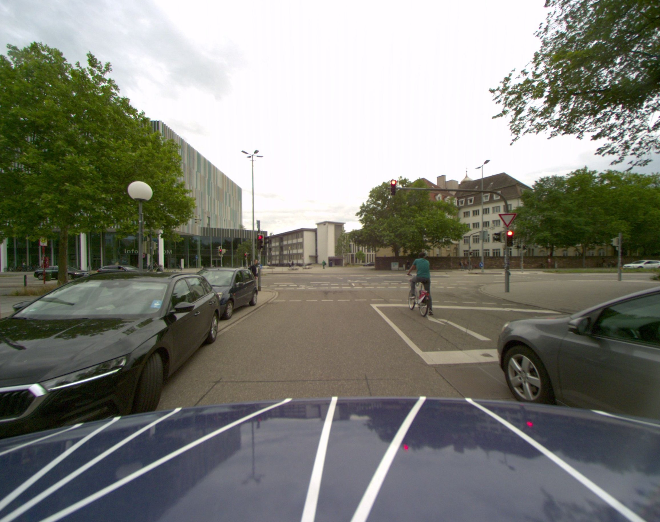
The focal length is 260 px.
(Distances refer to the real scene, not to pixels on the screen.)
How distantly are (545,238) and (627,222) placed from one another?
13783mm

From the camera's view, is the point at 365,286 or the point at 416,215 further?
the point at 416,215

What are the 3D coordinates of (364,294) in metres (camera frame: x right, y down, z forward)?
(1.80, 1.76, 13.44)

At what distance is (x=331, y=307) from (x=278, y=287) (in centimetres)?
877

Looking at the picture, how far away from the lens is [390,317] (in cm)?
770

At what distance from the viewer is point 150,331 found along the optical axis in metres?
3.19

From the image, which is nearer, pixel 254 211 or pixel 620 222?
pixel 254 211

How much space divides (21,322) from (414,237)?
39843 millimetres

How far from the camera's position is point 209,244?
6495 cm

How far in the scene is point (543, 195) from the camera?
4783 cm

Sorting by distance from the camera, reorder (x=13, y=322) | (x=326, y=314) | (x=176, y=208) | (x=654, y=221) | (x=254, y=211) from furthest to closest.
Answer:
(x=654, y=221) > (x=254, y=211) > (x=176, y=208) > (x=326, y=314) > (x=13, y=322)

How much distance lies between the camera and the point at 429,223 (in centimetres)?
3975

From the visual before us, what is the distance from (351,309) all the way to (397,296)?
4.26 meters

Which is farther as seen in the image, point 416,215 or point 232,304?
point 416,215

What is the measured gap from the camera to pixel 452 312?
855 cm

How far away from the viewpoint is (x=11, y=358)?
2.29 metres

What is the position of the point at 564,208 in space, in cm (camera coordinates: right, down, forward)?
(3963, -878, 4334)

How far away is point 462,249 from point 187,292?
71122mm

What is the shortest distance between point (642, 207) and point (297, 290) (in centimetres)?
5974

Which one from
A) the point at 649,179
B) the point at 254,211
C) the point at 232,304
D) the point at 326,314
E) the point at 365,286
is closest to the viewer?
the point at 232,304

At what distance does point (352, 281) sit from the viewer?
2192 cm

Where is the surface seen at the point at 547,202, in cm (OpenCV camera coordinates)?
(3958, -1062, 4672)

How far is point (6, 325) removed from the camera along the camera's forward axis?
302cm
